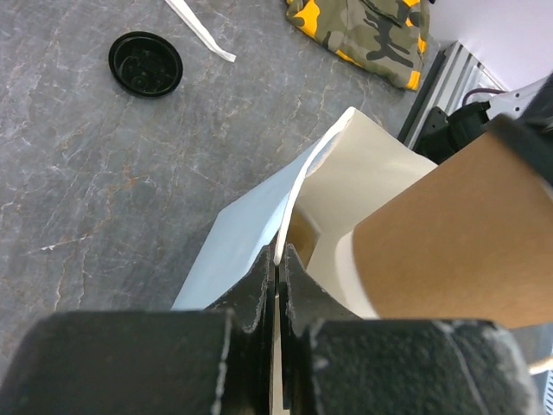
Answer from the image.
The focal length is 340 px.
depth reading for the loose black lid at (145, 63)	45 centimetres
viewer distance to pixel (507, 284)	12 centimetres
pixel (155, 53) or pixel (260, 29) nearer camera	Pixel (155, 53)
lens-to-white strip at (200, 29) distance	50 centimetres
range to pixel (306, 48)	57 centimetres
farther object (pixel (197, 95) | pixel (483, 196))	Pixel (197, 95)
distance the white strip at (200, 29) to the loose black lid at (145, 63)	11 centimetres
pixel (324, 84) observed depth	57 centimetres
